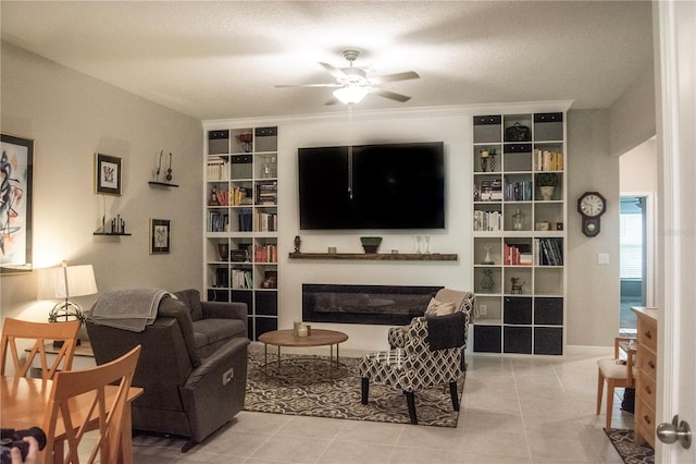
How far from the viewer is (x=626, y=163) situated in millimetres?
7863

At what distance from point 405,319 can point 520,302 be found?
1371 mm

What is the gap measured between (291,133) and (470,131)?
7.42ft

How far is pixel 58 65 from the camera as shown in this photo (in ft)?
14.7

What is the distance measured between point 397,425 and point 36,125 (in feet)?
12.4

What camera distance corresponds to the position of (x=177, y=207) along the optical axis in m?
6.25

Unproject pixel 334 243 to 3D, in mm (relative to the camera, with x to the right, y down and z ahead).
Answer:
(-175, 147, 6535)

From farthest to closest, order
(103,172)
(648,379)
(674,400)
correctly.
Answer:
(103,172) > (648,379) > (674,400)

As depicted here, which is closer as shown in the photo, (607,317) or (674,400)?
(674,400)

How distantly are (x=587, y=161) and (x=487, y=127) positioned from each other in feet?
4.19

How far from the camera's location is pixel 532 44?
4.06 meters

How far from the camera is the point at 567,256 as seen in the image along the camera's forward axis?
605 centimetres

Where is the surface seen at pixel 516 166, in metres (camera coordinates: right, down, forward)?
(1.99, -0.78, 6.02)

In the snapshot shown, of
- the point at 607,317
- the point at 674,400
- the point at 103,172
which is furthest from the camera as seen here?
the point at 607,317

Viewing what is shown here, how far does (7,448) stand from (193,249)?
5470mm

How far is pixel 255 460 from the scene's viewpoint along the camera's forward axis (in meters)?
3.21

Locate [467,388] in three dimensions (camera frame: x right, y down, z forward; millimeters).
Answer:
(1109, 1453, 4734)

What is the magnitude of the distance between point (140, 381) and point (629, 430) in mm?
3397

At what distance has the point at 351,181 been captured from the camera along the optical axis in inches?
249

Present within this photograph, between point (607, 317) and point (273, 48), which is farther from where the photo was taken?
point (607, 317)

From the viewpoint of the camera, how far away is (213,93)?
17.9ft

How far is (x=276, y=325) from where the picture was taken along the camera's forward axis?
21.8 feet

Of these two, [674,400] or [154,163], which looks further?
[154,163]
